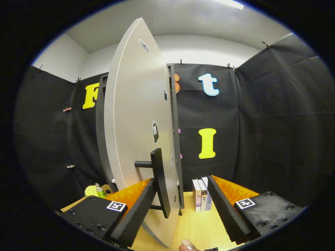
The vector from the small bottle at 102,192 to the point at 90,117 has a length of 29 inches.
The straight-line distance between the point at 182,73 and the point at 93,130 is 39 inches.
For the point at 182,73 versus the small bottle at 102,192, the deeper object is the point at 182,73.
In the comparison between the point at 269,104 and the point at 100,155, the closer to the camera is the point at 100,155.
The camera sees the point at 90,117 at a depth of 35 inches.
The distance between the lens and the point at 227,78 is 36 inches.
